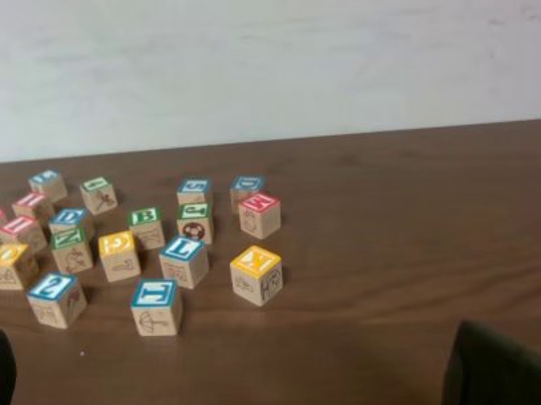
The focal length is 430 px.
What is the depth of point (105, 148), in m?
0.639
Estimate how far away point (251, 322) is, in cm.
32.4
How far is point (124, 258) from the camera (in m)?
0.374
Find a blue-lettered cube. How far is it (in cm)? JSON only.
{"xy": [56, 296], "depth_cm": 32.7}
